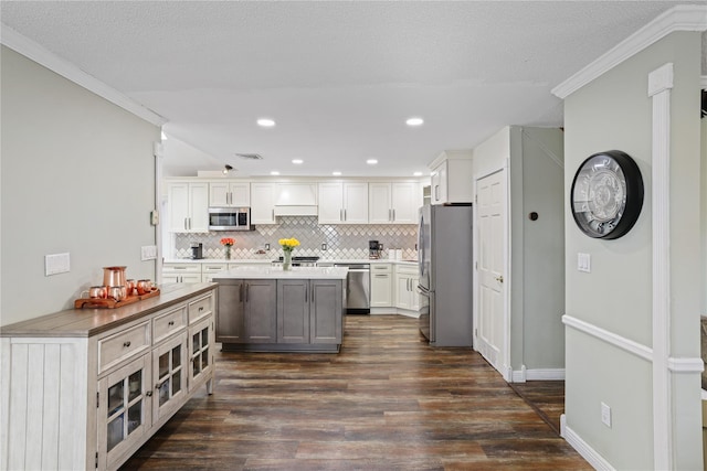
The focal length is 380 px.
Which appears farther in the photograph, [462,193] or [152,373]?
[462,193]

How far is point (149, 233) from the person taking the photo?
3211 millimetres

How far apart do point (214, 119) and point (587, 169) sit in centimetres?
294

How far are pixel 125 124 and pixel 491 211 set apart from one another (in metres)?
3.46

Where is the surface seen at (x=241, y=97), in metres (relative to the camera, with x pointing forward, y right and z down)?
(2.82, -0.84, -1.04)

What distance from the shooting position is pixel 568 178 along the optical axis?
255 cm

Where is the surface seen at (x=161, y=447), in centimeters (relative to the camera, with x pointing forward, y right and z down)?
(245, -125, 139)

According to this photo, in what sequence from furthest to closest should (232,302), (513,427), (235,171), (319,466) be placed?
(235,171) > (232,302) > (513,427) > (319,466)

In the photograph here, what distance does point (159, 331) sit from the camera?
2408 mm

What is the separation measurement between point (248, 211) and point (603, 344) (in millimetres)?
5671

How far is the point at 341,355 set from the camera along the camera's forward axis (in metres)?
4.32

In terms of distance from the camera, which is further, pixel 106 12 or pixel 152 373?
pixel 152 373

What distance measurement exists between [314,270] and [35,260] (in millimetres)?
3101

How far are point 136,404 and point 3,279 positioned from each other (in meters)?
0.96

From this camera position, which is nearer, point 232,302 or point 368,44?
point 368,44

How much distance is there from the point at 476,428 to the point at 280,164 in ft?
13.9

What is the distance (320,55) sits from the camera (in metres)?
2.14

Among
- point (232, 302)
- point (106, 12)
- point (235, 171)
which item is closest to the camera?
point (106, 12)

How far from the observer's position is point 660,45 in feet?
5.96

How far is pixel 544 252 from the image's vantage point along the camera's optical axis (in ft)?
11.7

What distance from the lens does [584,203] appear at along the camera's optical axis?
2.29m

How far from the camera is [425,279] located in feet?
16.0

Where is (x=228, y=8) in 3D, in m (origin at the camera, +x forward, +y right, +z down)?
(1.69, -0.56, -1.02)
